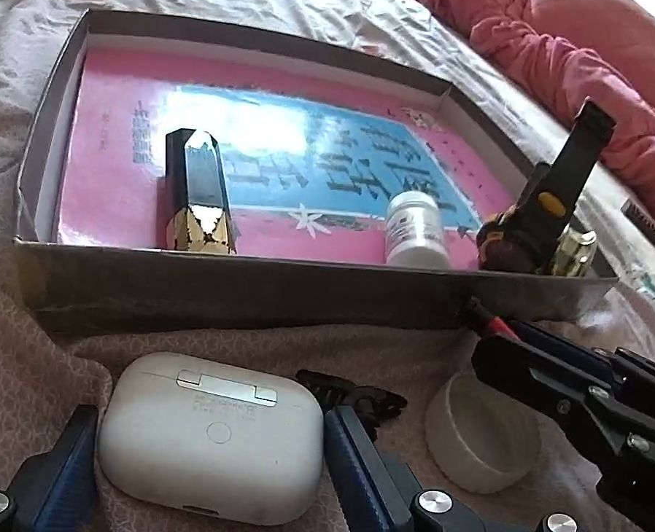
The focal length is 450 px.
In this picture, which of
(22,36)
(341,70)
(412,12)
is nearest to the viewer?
(22,36)

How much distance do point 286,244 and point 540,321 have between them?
0.490 ft

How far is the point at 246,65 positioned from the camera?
0.296 metres

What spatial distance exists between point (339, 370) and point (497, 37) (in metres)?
0.855

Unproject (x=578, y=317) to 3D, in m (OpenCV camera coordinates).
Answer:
(0.161, 0.028, 0.252)

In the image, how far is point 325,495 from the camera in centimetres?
12.3

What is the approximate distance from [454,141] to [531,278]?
7.57 inches

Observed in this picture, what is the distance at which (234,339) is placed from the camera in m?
0.143

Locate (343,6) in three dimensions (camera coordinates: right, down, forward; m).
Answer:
(0.042, -0.359, 0.556)

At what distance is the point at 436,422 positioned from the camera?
0.152m

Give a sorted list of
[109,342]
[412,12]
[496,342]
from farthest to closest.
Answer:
[412,12] → [496,342] → [109,342]

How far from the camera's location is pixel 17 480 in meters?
0.069

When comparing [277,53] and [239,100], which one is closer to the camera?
[239,100]

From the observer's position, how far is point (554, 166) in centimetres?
19.3

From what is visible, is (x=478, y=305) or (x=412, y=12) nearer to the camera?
(x=478, y=305)

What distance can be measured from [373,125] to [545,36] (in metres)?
0.709

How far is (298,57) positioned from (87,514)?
317 millimetres

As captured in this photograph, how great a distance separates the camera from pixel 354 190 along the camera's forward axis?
22.9cm

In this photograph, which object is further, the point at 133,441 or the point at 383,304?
the point at 383,304

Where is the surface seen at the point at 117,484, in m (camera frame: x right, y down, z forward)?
(-0.049, 0.054, 0.092)

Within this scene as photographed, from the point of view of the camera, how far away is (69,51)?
19.0 centimetres

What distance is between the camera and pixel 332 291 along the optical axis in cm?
14.6

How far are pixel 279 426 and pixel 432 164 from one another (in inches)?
9.22
